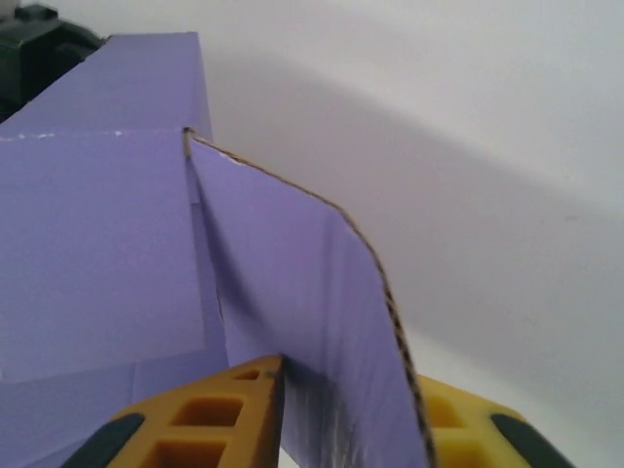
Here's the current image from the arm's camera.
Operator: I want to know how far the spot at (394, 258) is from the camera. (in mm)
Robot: Roughly 257 millimetres
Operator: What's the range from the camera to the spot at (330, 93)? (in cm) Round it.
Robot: Roughly 31 centimetres
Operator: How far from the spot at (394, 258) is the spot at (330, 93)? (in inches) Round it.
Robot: Roughly 6 inches
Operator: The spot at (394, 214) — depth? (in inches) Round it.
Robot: Roughly 11 inches
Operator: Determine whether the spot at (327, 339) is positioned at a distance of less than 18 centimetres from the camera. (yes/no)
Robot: Yes
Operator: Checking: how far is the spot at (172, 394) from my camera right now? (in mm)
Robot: Roughly 72 millimetres
